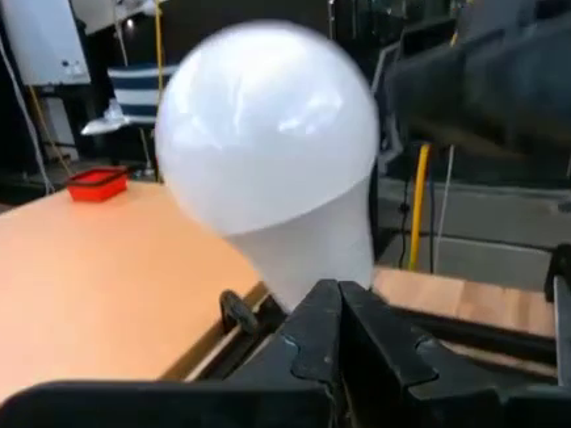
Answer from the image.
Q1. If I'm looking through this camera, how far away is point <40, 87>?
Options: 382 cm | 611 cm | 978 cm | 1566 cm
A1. 382 cm

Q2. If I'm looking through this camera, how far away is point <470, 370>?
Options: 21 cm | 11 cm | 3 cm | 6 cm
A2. 6 cm

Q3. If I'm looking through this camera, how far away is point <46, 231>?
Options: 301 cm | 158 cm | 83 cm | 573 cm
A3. 83 cm

